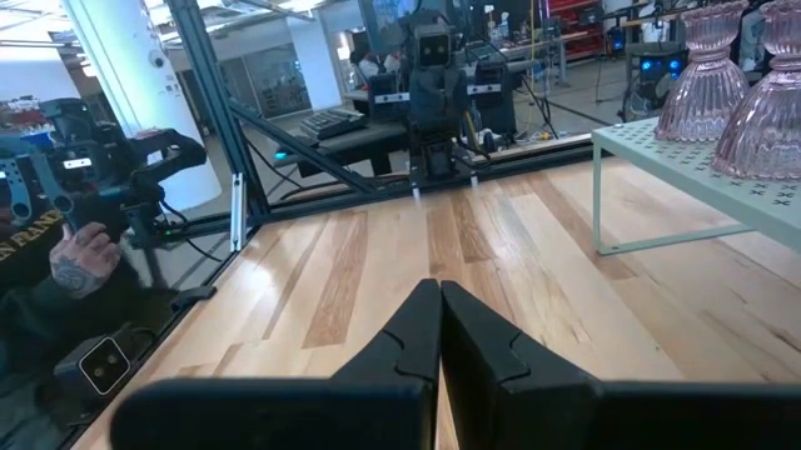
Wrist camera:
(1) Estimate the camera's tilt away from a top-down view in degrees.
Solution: 67
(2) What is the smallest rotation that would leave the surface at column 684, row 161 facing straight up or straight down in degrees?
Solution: 1
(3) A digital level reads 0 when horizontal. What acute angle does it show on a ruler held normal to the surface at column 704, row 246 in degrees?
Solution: 90
